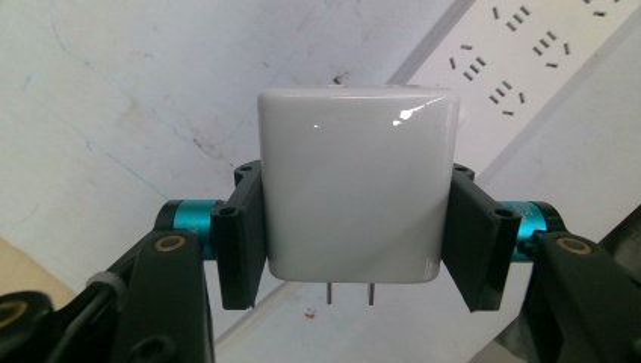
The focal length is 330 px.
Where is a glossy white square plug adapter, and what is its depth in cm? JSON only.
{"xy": [357, 144], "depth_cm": 8.4}
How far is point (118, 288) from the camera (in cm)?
6.8
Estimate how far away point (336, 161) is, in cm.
8.5
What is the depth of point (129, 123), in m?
0.272
